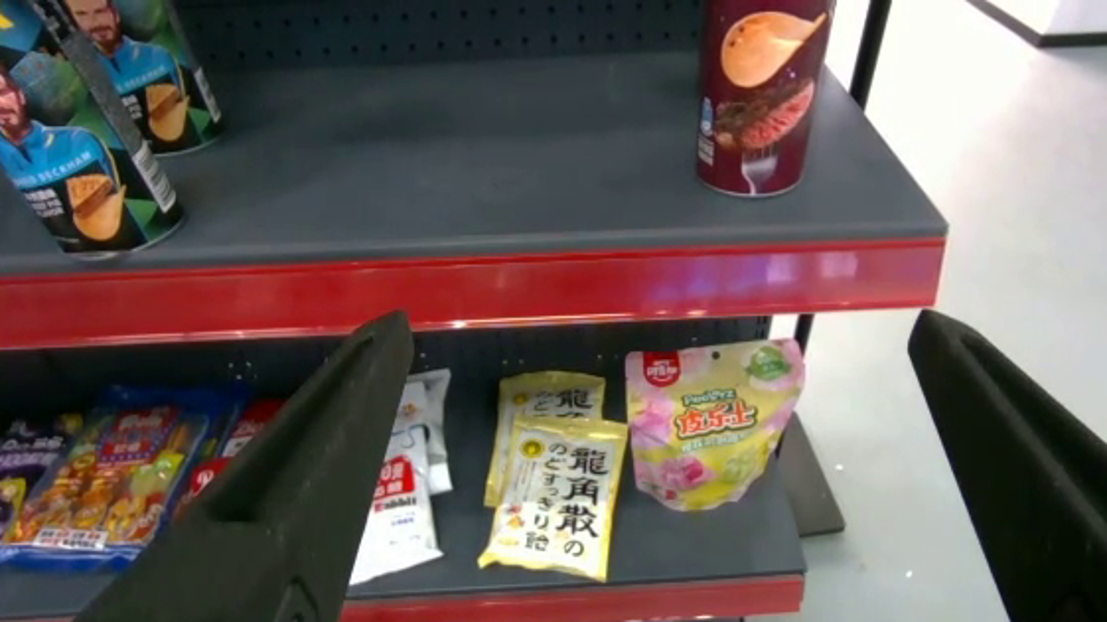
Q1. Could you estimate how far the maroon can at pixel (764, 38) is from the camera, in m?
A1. Approximately 0.326 m.

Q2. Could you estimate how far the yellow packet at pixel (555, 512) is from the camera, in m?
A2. Approximately 0.711 m.

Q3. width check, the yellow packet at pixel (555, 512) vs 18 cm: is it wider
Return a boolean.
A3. false

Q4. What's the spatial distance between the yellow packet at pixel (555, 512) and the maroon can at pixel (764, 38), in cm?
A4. Estimated: 52.8 cm.

